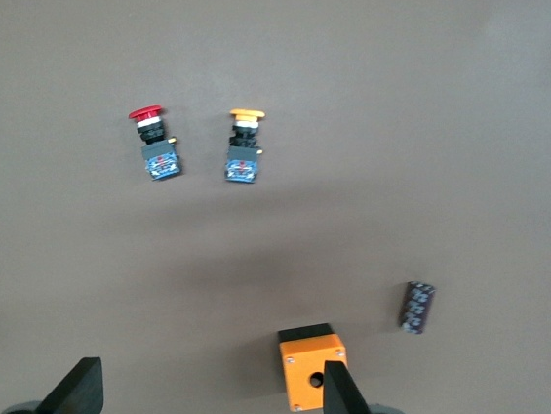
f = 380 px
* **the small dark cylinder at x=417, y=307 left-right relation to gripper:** right
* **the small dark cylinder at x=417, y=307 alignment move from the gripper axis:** right by 9.3 inches / down by 2.8 inches
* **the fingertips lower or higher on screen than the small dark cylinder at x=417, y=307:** lower
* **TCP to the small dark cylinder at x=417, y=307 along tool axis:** 11.9 inches
